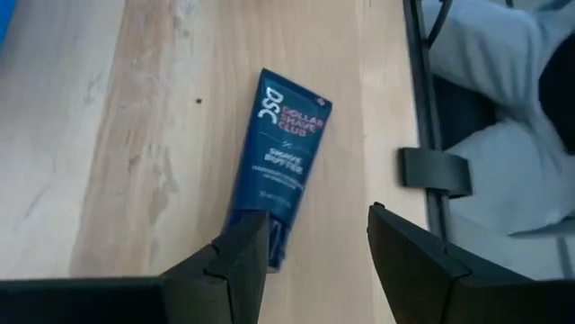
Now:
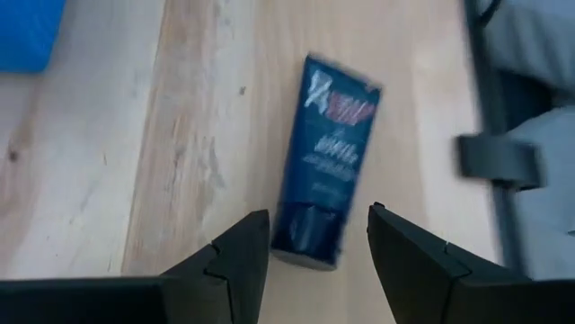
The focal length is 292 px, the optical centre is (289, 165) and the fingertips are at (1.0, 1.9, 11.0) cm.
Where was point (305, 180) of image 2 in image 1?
[255, 188]
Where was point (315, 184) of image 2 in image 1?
[261, 192]
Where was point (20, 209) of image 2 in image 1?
out of view
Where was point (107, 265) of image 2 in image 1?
[54, 269]
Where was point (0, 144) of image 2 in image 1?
out of view
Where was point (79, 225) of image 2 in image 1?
[26, 229]
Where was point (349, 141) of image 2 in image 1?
[298, 151]
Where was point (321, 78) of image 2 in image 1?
[275, 91]
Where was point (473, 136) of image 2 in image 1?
[413, 149]
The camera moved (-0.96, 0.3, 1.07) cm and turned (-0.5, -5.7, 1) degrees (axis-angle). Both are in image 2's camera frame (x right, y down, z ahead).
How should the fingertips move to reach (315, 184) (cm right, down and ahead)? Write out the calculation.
Match in image 1: (261, 192)
Lens distortion: small
Without the rotation = (261, 192) rotated by (0.5, 5.7, -1) degrees = (291, 190)
Shift in x = 291 - 315 = -24 px
Pixels from centre = 291 - 289 = 2 px
Depth = (focal length · move right - pixels from centre · move ahead) / shift = (292 · (-0.96) - 2 · 1.07) / (-24) = (-280.32 - 2.14) / (-24) = -282.46 / (-24) = 11.8 cm
Right of the camera = (x - centre x) · depth / focal length = (315 - 289) · 11.8 / 292 = 1.1 cm
Down from the camera = (y - centre y) · depth / focal length = (184 - 165) · 11.8 / 292 = 0.8 cm
Offset = (right, down, depth) - fingertips = (1.1, 0.8, 11.8) - (1.0, 1.9, 11.0) = (0.1, -1.1, 0.8) cm
Between the fingers? maybe
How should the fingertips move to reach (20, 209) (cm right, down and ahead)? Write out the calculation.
Match in image 1: out of view, so can't triangulate
Depth ≈ 10.9 cm
Right of the camera ≈ -10.2 cm
Down from the camera ≈ 1.7 cm
Offset = (right, down, depth) - fingertips = (-10.2, 1.7, 10.9) - (1.0, 1.9, 11.0) = (-11.2, -0.2, -0.1) cm
Between the fingers? no
